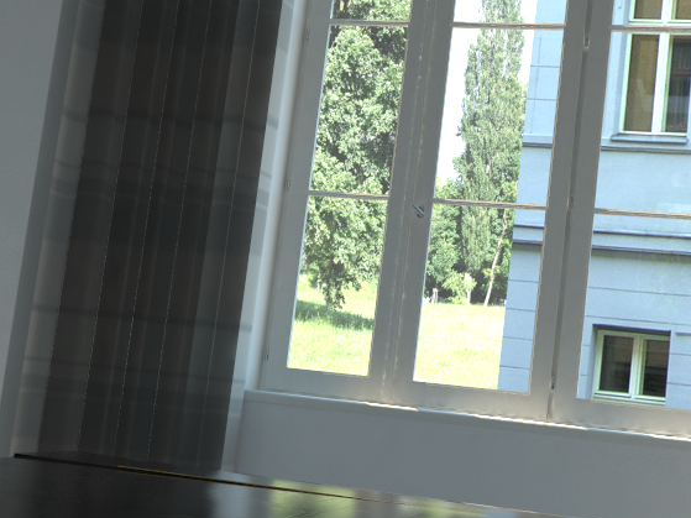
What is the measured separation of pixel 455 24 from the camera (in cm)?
367

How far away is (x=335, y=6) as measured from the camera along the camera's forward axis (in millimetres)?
3831

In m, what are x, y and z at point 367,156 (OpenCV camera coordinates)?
(0.08, -0.35, 3.71)

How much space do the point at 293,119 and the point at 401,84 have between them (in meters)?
0.40

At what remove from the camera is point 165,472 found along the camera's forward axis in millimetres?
1546

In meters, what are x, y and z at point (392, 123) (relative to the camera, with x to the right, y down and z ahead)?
(0.16, -0.46, 3.70)

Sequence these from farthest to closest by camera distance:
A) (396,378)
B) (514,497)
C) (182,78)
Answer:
(182,78)
(396,378)
(514,497)

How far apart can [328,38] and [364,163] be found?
0.47 metres

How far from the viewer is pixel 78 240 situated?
3.74m

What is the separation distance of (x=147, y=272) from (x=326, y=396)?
0.71 meters

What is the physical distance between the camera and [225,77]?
375 centimetres

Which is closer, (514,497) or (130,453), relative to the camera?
(514,497)

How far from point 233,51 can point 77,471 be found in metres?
2.40

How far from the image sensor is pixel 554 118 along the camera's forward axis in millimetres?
3515

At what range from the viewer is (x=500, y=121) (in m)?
3.58

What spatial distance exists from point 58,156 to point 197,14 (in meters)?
0.68

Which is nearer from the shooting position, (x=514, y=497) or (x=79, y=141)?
(x=514, y=497)

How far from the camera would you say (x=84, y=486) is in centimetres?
130

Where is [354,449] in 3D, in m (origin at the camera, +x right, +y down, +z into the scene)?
(0.03, 0.60, 3.47)

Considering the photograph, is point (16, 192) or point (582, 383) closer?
point (582, 383)

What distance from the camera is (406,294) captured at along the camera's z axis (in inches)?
141

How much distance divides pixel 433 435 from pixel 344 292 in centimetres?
59

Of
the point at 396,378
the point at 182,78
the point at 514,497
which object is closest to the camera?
the point at 514,497
